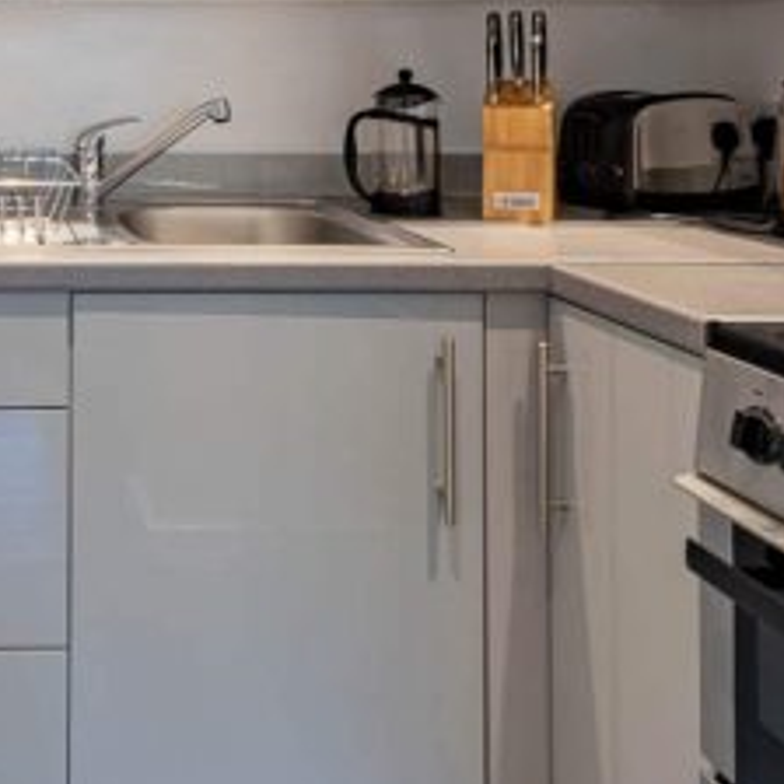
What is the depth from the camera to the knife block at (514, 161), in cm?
259.4
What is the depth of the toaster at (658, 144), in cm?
269.9
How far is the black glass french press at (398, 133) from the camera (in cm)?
273.6
